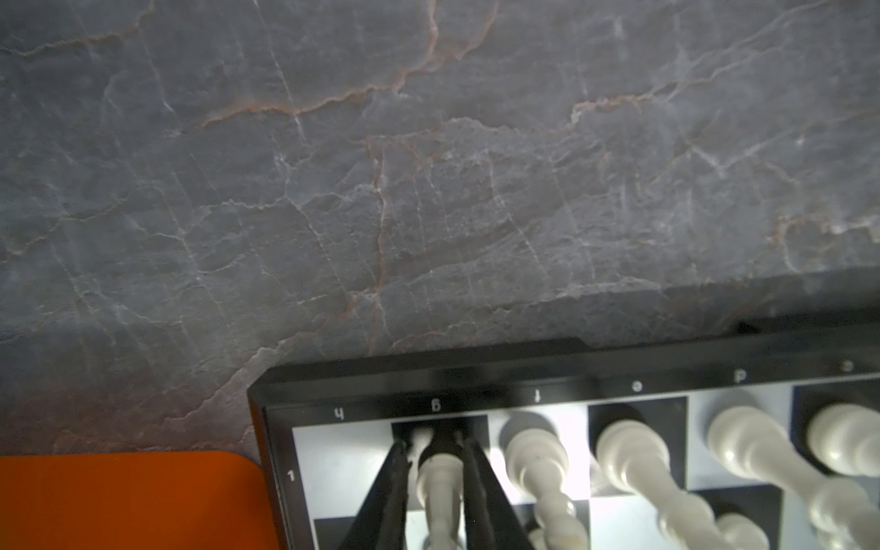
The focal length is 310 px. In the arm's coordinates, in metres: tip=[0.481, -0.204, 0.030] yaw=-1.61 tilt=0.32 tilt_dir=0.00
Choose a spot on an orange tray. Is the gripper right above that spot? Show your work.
Orange tray: pixel (119, 500)
Where the gripper would land: (435, 447)
Error right in the image ≈ -0.102 m
Error up in the image ≈ -0.016 m
Image right, in the arm's axes = (cos(yaw), sin(yaw)) = (cos(-1.61), sin(-1.61)) = (-0.039, -0.999)
Image up, in the arm's axes = (-sin(yaw), cos(yaw)) = (0.999, -0.039)
Move = error right * image right + error up * image up = -0.102 * (-0.039, -0.999) + (-0.016) * (0.999, -0.039) = (-0.012, 0.103) m
Target = tip + move = (0.481, -0.204) + (-0.012, 0.103) = (0.469, -0.101) m
Length of the move = sqrt((-0.012)^2 + 0.103^2) = 0.104 m
Lined up (within 0.02 m)? 0.104 >= 0.02, so no
